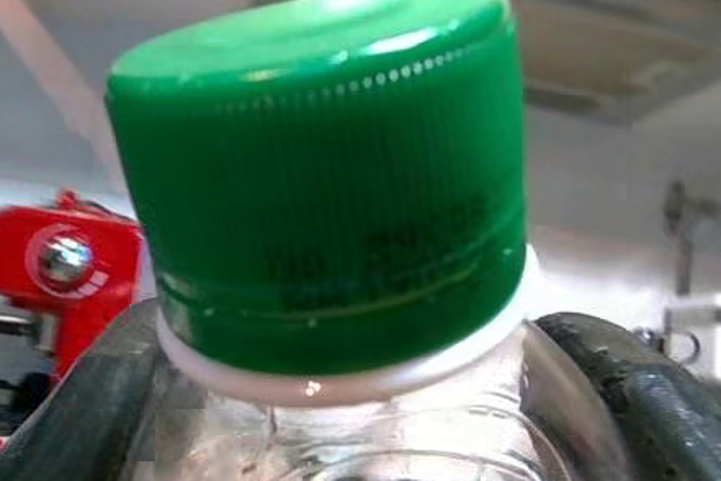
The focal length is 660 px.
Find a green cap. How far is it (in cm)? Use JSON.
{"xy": [321, 148], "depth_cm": 6.6}
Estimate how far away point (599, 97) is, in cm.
89.0
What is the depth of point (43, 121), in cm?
88.7
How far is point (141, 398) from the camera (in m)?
0.067
